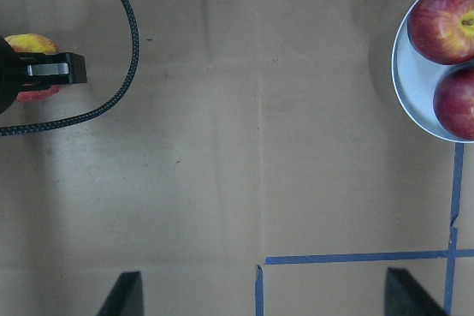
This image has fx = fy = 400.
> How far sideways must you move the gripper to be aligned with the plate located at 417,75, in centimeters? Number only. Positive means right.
+19.1
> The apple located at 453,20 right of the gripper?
Yes
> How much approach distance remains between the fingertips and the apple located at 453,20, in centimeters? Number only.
22.3
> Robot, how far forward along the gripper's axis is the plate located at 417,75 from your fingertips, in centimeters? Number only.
29.0
